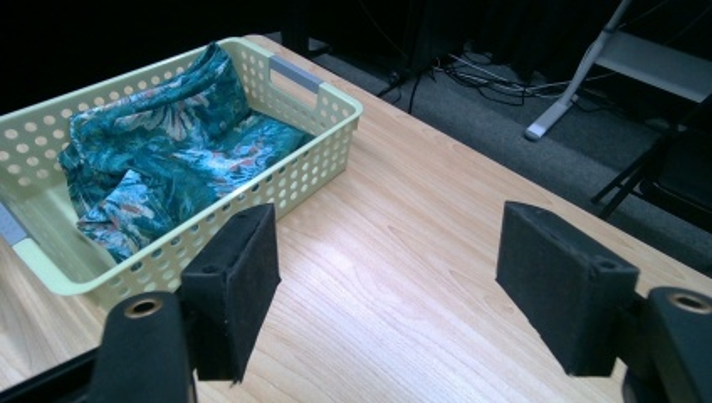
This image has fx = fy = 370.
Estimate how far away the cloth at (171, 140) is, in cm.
38.5
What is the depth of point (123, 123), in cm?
34.6
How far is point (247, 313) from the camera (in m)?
0.075
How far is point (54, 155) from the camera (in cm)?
35.1
